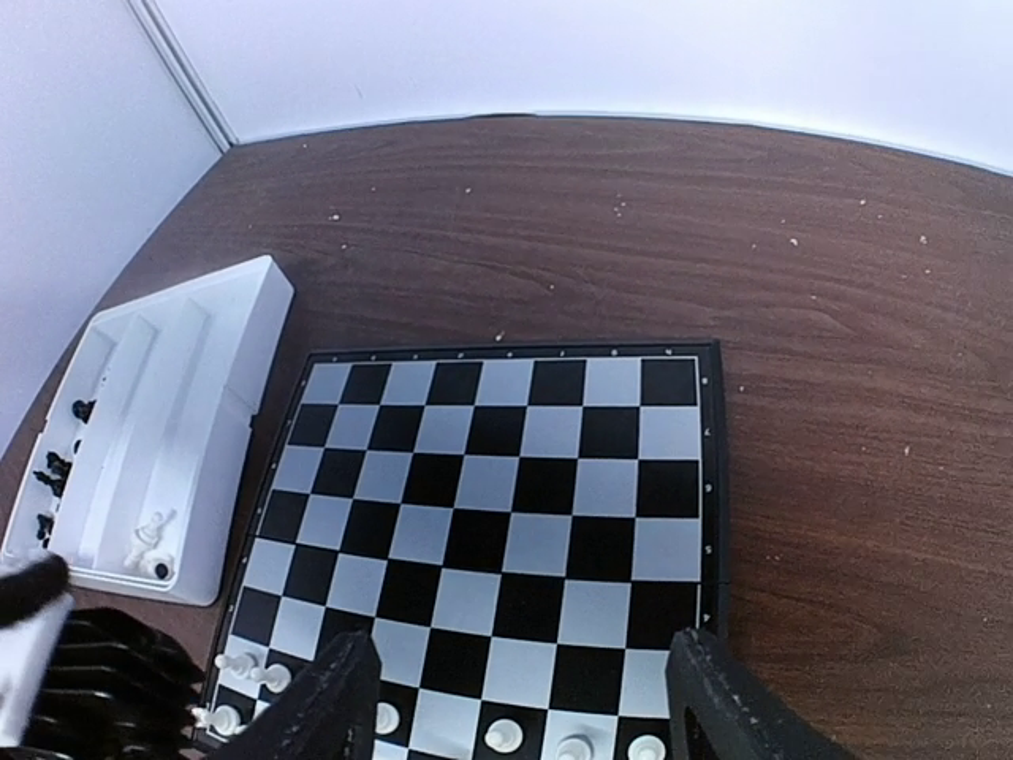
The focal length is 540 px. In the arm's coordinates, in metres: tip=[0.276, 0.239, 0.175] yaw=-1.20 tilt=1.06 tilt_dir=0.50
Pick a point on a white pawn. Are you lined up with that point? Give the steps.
White pawn: pixel (504, 735)
Spot straight below the gripper: (604, 691)
Error right in the picture ≈ -0.045 m
Error up in the picture ≈ -0.019 m
Picture right, in the arm's axes = (cos(yaw), sin(yaw)) = (cos(-1.20), sin(-1.20)) = (0.362, -0.932)
Picture up, in the arm's axes = (-sin(yaw), cos(yaw)) = (0.932, 0.362)
Move = error right × picture right + error up × picture up = -0.045 × (0.362, -0.932) + (-0.019) × (0.932, 0.362) = (-0.034, 0.035) m
Goal = tip + move = (0.276, 0.239) + (-0.034, 0.035) = (0.242, 0.274) m
Distance to move = √((-0.034)² + 0.035²) = 0.049 m
Lined up (within 0.02 m)? 0.049 ≥ 0.02, so no
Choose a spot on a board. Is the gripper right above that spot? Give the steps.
Board: pixel (504, 510)
Spot straight below the gripper: (604, 691)
Error right in the picture ≈ -0.044 m
Error up in the picture ≈ 0.093 m
Picture right, in the arm's axes = (cos(yaw), sin(yaw)) = (cos(-1.20), sin(-1.20)) = (0.362, -0.932)
Picture up, in the arm's axes = (-sin(yaw), cos(yaw)) = (0.932, 0.362)
Move = error right × picture right + error up × picture up = -0.044 × (0.362, -0.932) + 0.093 × (0.932, 0.362) = (0.071, 0.075) m
Goal = tip + move = (0.276, 0.239) + (0.071, 0.075) = (0.347, 0.314) m
Distance to move = √(0.071² + 0.075²) = 0.103 m
Lined up (within 0.02 m)? 0.103 ≥ 0.02, so no
